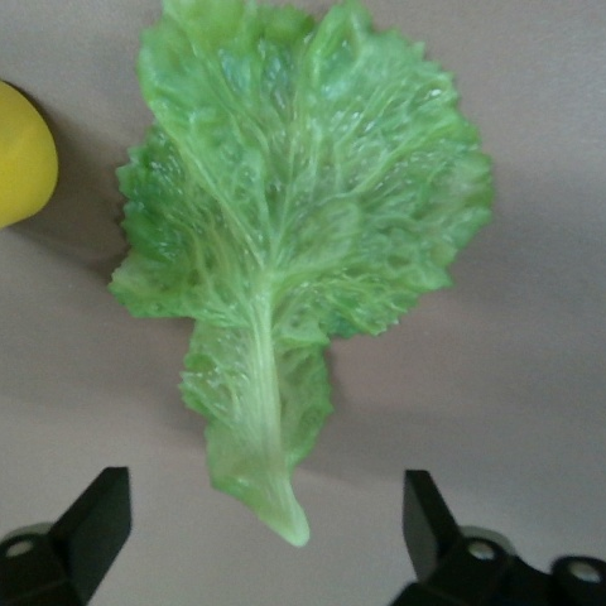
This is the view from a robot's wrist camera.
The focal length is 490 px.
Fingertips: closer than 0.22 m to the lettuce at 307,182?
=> yes
